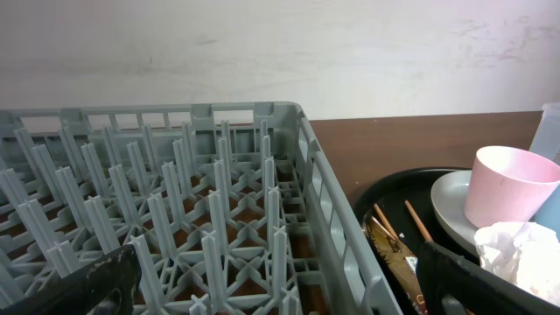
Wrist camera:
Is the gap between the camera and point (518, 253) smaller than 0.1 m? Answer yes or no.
no
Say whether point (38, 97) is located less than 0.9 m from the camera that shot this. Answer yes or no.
yes
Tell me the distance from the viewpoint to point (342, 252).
0.219 m
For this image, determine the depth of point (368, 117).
0.657 m
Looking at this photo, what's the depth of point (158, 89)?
0.563 m
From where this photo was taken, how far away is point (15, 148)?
0.423 m
